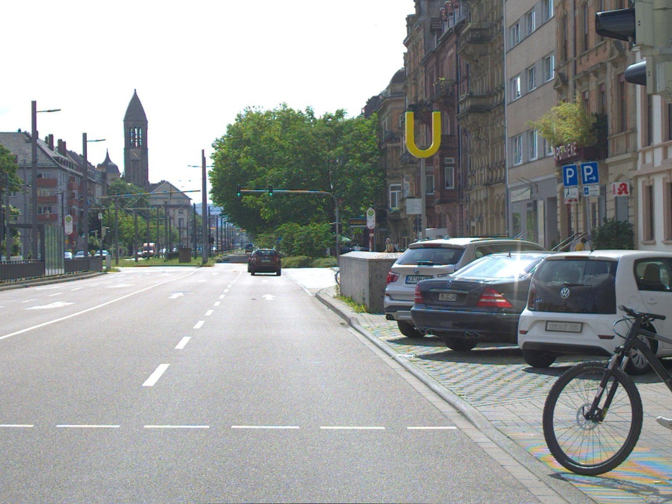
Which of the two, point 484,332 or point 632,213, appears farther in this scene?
point 632,213

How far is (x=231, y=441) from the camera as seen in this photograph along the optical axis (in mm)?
11029

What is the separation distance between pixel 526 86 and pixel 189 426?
66659mm

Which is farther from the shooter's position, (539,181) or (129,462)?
(539,181)

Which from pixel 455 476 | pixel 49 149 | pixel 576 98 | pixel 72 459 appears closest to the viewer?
pixel 455 476

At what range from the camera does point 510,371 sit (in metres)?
17.5

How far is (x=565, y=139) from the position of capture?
60.1 m

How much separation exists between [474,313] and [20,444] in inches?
381

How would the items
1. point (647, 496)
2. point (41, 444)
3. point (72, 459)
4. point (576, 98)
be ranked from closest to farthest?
1. point (647, 496)
2. point (72, 459)
3. point (41, 444)
4. point (576, 98)

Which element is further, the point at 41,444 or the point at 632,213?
the point at 632,213

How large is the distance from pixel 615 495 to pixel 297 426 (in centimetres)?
391

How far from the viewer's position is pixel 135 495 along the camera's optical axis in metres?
8.56

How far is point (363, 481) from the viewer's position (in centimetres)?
923

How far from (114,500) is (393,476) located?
1913mm

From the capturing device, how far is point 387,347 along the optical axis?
22015 mm

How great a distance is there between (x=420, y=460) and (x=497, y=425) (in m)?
2.10

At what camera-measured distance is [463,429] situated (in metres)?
12.0

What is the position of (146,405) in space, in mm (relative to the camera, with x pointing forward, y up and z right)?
(13413, -1424, -1765)

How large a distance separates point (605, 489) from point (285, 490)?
6.41 feet

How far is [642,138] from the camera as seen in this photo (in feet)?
172

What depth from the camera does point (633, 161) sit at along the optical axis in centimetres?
5333

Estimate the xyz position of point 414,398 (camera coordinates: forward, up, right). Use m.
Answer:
(14.43, -1.46, 0.79)

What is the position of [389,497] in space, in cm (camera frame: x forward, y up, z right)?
(860, -145, 32)
